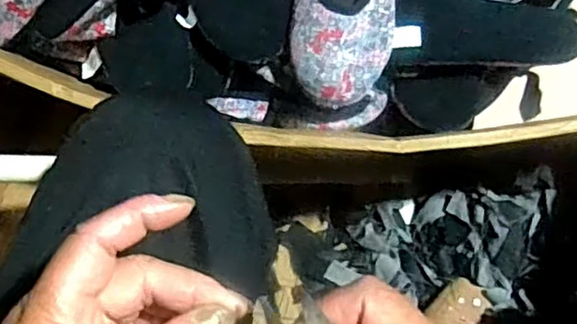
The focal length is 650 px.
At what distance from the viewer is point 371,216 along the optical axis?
76.1 centimetres

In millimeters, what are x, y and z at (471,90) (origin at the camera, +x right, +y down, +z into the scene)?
(195, -76, 686)

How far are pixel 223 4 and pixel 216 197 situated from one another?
1.052 ft

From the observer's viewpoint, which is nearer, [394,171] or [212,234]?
[212,234]

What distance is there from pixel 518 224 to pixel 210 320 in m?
0.516

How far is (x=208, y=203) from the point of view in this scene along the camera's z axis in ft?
1.321

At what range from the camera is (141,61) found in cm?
66.3

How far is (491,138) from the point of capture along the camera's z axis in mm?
536

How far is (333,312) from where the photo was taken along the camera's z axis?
263mm

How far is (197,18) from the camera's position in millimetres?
668

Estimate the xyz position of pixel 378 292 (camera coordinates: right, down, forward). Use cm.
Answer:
(3.5, 5.1, 26.1)

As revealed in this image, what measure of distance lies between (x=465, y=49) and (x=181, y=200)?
1.538 ft

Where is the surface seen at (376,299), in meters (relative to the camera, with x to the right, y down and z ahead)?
(0.034, 0.053, 0.258)

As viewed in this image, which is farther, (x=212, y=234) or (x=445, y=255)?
(x=445, y=255)

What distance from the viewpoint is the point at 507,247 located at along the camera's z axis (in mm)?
714

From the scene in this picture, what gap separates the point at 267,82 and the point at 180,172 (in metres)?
0.291

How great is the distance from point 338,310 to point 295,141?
11.76 inches

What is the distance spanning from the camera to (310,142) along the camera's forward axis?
0.550 m

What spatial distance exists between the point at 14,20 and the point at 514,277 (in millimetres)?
572

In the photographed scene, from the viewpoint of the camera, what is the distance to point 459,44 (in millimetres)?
667

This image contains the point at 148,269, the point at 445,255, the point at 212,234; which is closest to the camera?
the point at 148,269

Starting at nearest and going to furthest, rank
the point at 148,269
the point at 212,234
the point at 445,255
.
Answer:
the point at 148,269 → the point at 212,234 → the point at 445,255
